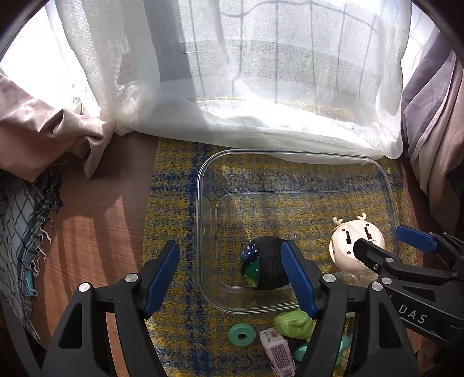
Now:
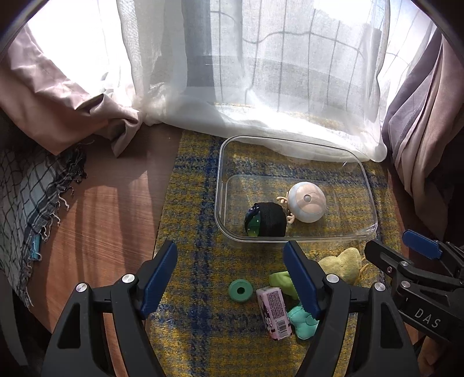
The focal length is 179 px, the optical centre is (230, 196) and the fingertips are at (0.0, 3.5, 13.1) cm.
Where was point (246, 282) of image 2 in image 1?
[248, 327]
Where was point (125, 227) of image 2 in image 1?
[107, 266]
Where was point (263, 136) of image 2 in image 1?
[259, 145]
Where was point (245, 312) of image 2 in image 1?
[248, 353]
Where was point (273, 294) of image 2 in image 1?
[278, 347]
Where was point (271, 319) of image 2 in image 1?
[276, 369]
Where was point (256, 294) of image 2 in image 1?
[259, 336]
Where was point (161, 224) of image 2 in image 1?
[143, 263]
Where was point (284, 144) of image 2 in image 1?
[286, 154]
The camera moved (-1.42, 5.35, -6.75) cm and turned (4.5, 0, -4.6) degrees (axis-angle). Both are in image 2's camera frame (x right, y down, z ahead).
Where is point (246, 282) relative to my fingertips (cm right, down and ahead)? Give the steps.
Match in image 1: (248, 327)
Lens distortion: too large to triangulate
Depth by eye ≈ 22.4 cm
Right of the camera ≈ 2.2 cm
Down from the camera ≈ 11.8 cm
From the fingertips = (right, down, depth) - fingertips = (2.2, 11.8, 22.4) - (0.0, 3.5, 13.1) = (2.2, 8.3, 9.3) cm
Between the fingers? no
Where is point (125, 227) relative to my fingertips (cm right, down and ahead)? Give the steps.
Match in image 1: (107, 266)
Lens distortion: too large to triangulate
Depth by eye ≈ 27.2 cm
Right of the camera ≈ -18.6 cm
Down from the camera ≈ 5.4 cm
From the fingertips = (right, down, depth) - fingertips = (-18.6, 5.4, 27.2) - (0.0, 3.5, 13.1) = (-18.6, 1.9, 14.1) cm
Between the fingers? no
